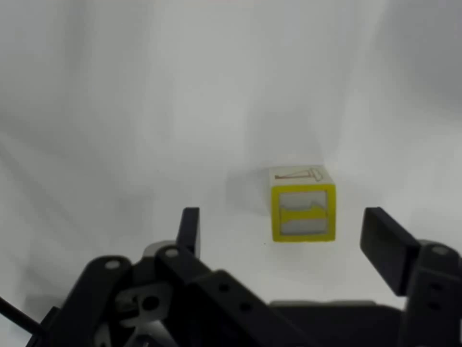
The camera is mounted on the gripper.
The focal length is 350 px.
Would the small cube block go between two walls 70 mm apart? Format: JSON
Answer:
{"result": true}
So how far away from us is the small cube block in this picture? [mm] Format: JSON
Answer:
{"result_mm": 167}
